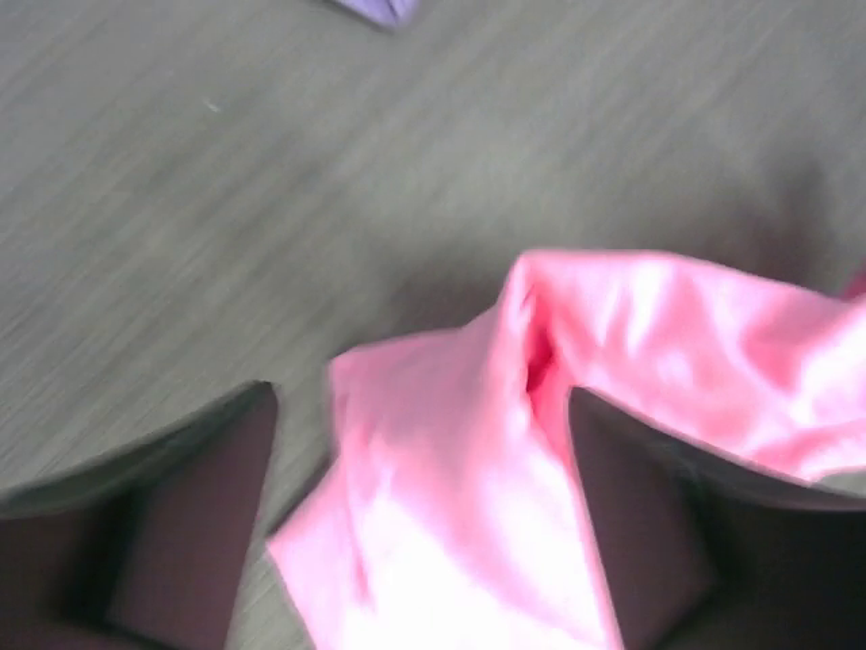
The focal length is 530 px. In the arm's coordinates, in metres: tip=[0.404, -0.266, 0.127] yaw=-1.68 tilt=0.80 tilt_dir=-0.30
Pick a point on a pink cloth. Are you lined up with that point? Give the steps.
Pink cloth: pixel (376, 547)
Going straight down, the gripper lands at: (383, 345)
Error right in the picture ≈ -0.005 m
Error up in the picture ≈ -0.093 m
Picture right, in the arm's axes = (cos(yaw), sin(yaw)) = (cos(-1.68), sin(-1.68)) = (-0.109, -0.994)
Picture up, in the arm's axes = (-sin(yaw), cos(yaw)) = (0.994, -0.109)
Move = error right × picture right + error up × picture up = -0.005 × (-0.109, -0.994) + (-0.093) × (0.994, -0.109) = (-0.092, 0.015) m
New position = tip + move = (0.404, -0.266) + (-0.092, 0.015) = (0.312, -0.251) m
Length of the move = √((-0.092)² + 0.015²) = 0.093 m
Lined up (within 0.02 m)? 0.093 ≥ 0.02, so no
